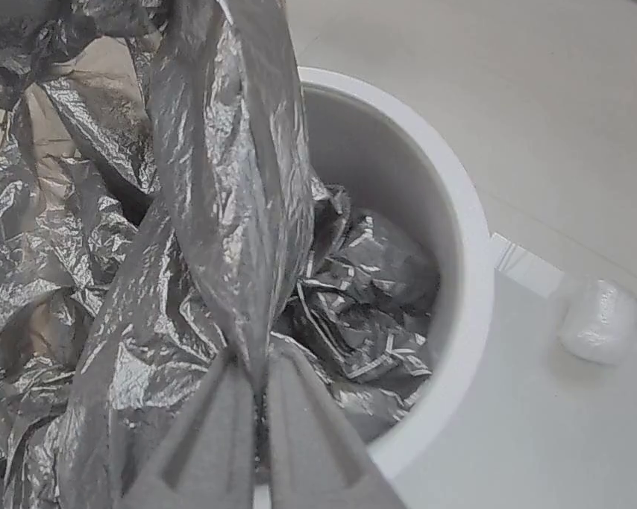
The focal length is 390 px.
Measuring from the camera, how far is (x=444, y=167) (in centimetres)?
17.5

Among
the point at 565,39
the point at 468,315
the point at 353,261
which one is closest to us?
the point at 468,315

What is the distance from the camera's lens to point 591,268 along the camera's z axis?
38.2 centimetres

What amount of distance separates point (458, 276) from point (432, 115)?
0.36m

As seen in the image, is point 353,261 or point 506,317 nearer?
point 353,261

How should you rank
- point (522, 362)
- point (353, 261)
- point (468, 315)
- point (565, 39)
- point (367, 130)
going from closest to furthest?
point (468, 315) < point (353, 261) < point (367, 130) < point (522, 362) < point (565, 39)

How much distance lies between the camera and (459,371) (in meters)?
0.15

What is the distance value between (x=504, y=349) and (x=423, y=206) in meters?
0.25

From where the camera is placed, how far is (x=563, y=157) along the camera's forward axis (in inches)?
16.50

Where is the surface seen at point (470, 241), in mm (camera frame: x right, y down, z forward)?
(64, -4, 163)

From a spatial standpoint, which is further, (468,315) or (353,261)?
(353,261)

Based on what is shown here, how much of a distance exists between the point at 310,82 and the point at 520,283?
312mm

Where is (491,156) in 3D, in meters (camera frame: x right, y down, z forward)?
(0.206, -0.106, 0.435)

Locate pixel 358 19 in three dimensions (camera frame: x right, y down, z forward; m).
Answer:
(0.075, -0.360, 0.532)

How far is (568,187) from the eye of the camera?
1.340 ft

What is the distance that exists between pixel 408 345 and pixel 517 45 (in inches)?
19.66

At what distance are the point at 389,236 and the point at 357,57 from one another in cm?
41.7

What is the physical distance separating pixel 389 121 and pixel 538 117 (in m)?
0.36

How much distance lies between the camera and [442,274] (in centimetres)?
19.2

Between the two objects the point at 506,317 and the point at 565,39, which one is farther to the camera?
the point at 565,39

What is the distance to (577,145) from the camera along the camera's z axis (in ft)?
1.37

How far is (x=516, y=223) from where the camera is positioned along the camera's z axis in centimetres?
40.9

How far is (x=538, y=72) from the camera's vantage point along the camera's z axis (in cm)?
45.4
